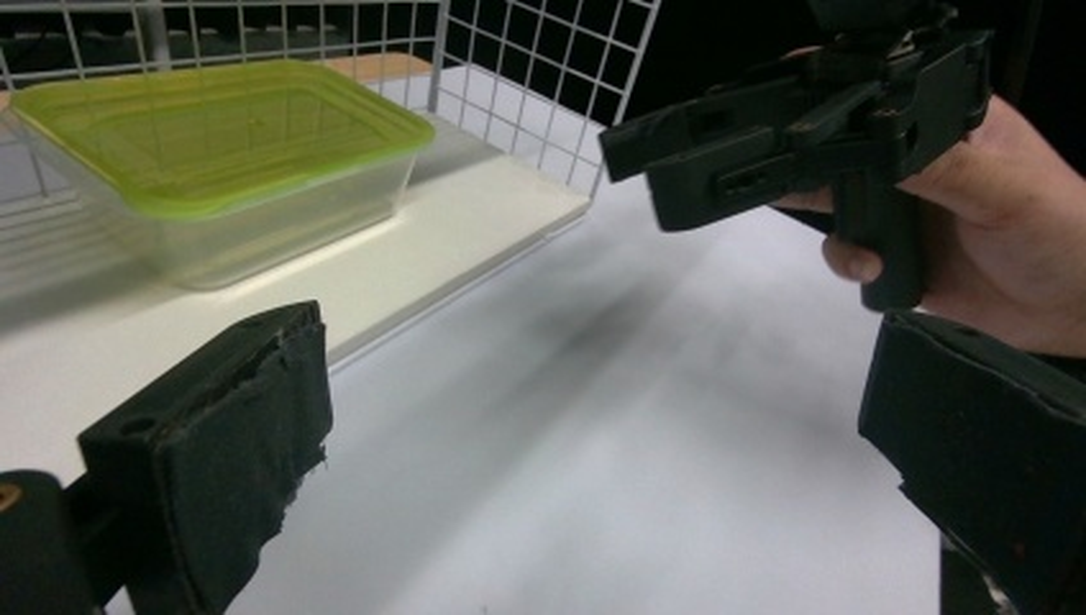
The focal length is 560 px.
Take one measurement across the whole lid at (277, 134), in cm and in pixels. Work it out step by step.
True span ≈ 14.8 cm
Opposite edges: (73, 155), (424, 120)
Apparent span = √((424 − 73)² + (155 − 120)²) = 353 px
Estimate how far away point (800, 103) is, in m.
0.223
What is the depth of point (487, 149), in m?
0.413
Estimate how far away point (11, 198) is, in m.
0.244
